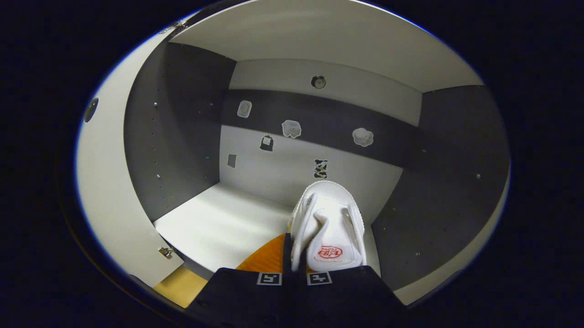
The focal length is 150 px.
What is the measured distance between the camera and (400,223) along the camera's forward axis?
21.5cm

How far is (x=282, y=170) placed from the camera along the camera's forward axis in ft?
1.194

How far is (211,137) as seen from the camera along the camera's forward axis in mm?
344

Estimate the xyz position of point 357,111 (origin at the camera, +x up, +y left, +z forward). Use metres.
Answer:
(0.139, -0.141, 0.272)

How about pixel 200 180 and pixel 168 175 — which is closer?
pixel 168 175

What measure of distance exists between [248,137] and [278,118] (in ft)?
0.320

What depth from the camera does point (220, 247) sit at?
0.213 m

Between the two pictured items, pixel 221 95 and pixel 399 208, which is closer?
pixel 399 208

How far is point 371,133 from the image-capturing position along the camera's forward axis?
0.279m

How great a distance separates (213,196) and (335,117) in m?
0.392

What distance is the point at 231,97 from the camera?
327mm

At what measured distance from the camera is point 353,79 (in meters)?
0.247

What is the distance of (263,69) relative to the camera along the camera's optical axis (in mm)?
284

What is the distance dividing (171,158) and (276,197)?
295 mm

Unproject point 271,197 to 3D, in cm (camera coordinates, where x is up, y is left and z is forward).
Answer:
(-9.3, 6.2, 40.2)

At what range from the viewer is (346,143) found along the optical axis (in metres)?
0.302

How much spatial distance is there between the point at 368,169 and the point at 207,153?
0.414m

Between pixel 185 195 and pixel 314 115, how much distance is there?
0.384 m

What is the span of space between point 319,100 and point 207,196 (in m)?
0.402

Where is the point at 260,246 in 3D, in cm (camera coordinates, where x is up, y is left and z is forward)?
(-17.6, 6.5, 24.2)

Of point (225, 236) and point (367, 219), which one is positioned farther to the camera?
point (367, 219)
